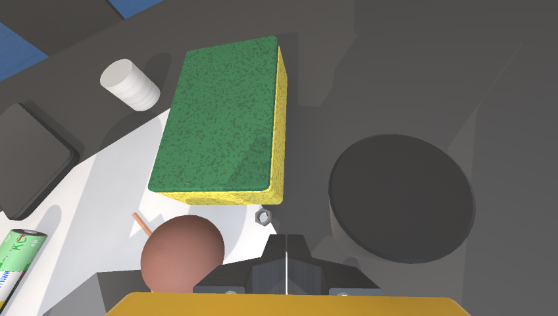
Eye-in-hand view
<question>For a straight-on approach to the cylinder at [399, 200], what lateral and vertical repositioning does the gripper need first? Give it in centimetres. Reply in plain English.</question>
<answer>3.0 centimeters right and 4.3 centimeters up, then it's aligned.</answer>
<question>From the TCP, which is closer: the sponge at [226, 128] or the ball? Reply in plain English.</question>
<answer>Go with the ball.</answer>
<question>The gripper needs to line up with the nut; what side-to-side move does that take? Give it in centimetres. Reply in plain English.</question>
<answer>Something like 1.8 centimeters left.</answer>
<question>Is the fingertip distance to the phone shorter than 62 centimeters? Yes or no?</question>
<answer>yes</answer>
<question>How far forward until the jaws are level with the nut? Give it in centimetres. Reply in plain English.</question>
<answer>1.7 centimeters or so.</answer>
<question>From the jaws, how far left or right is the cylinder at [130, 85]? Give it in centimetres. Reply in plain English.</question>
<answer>It comes to 13.3 centimeters left.</answer>
